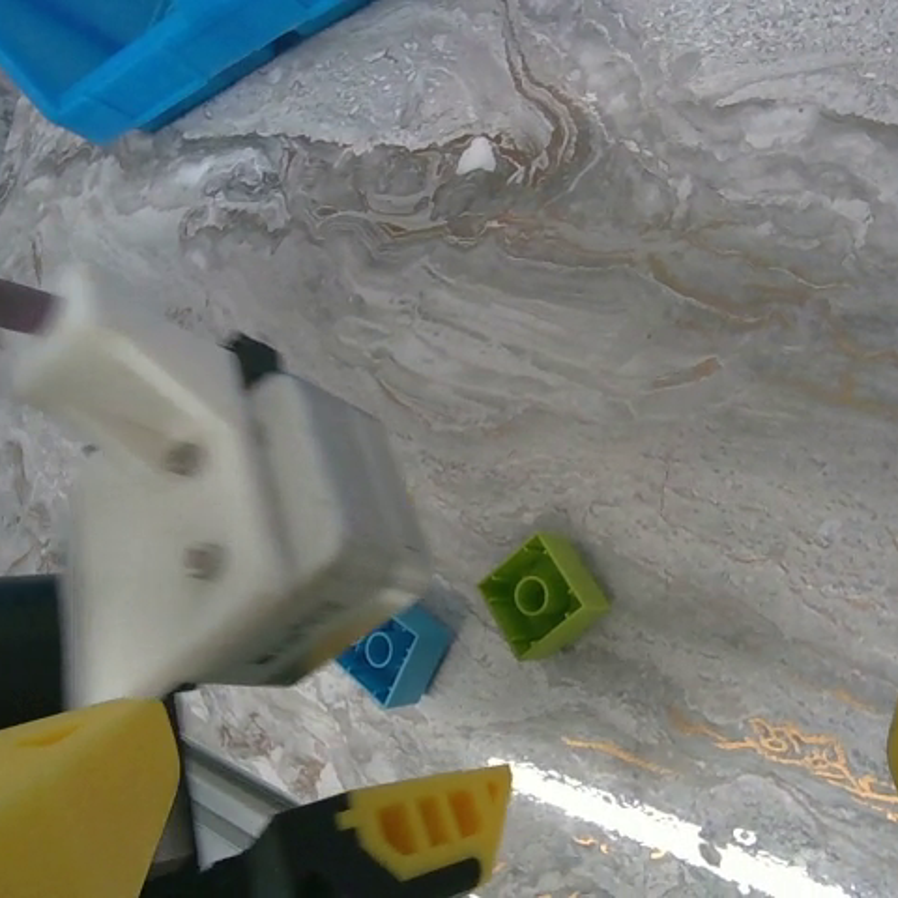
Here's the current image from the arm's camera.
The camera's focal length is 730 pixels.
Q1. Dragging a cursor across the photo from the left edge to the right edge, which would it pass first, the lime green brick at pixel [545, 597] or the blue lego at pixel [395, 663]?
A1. The blue lego.

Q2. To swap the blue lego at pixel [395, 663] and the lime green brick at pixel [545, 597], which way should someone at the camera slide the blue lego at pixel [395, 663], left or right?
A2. Right.

